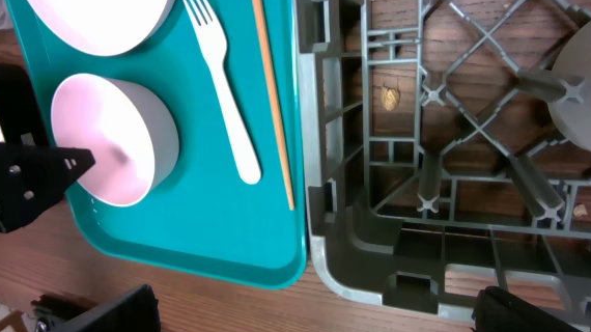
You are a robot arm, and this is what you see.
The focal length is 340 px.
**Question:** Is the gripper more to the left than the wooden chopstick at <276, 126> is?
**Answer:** no

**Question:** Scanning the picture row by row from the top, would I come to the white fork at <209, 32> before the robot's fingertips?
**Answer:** yes

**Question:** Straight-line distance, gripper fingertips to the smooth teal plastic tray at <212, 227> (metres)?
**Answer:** 0.275 metres

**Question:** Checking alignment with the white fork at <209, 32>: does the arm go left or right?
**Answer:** left

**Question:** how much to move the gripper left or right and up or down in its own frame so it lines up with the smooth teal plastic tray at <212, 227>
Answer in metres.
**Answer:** 0.109 metres to the left, 0.118 metres down

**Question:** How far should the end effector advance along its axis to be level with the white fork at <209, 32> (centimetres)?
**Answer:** 22.0 centimetres

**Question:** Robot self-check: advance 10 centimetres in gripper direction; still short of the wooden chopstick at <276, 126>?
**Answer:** yes

